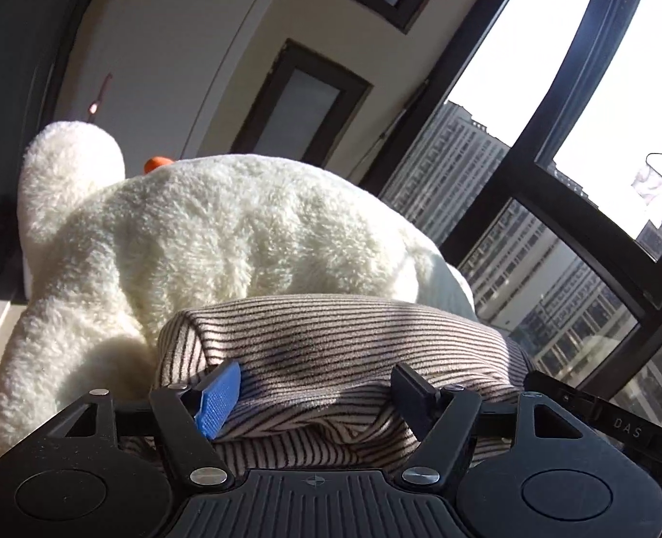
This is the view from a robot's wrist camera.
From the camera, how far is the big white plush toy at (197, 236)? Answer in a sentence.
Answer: The depth is 21.2 cm.
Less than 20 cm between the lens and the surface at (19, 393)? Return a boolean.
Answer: True
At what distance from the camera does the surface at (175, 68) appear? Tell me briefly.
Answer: Roughly 123.2 cm.
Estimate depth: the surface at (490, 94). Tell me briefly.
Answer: Depth: 132.9 cm.
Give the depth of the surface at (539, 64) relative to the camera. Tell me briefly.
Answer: About 110.8 cm.
